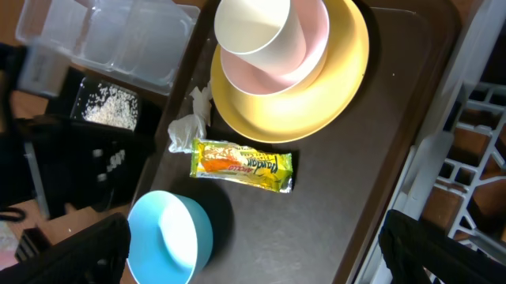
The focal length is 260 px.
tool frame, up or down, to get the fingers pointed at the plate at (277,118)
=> down
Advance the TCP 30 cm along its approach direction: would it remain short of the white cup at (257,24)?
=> no
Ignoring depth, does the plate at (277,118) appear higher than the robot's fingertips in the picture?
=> yes
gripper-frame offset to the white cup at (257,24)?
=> 0.5 cm right, 7.1 cm up, 18.2 cm forward
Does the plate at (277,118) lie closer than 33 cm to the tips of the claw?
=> yes
